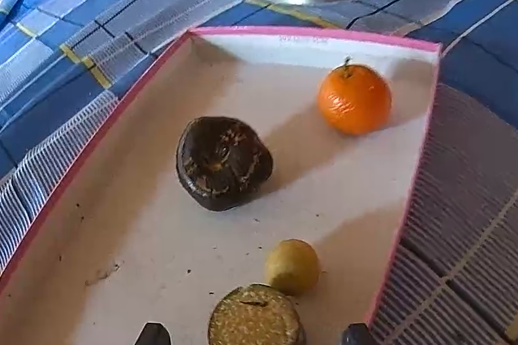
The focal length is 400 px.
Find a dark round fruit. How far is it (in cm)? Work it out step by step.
Location: (221, 158)
Endpoints: (185, 127), (253, 194)
Span in the image = sqrt((253 - 185)**2 + (194 - 127)**2) = 95 px
True span ~ 5.0 cm
Distance = focal length * true span / span in the image = 400 * 5.0 / 95 = 21.1 cm
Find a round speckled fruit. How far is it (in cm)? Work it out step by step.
Location: (290, 270)
Endpoints: (264, 267), (319, 267)
Span in the image = 319 - 264 = 55 px
True span ~ 2.3 cm
Distance = focal length * true span / span in the image = 400 * 2.3 / 55 = 16.7 cm
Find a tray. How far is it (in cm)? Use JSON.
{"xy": [119, 250], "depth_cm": 21.8}
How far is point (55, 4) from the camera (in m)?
0.57
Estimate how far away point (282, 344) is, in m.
0.14
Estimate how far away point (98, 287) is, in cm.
20.9
